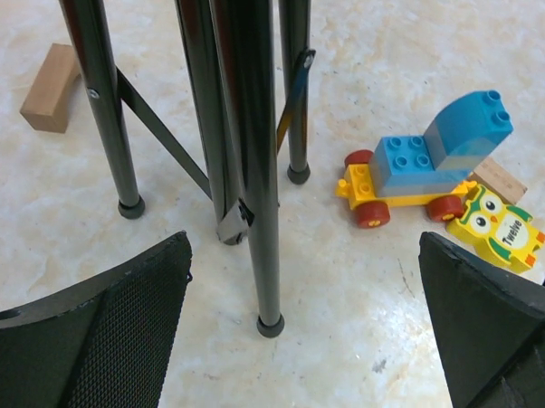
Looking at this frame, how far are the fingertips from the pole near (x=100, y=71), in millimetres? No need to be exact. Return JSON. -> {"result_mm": 113}
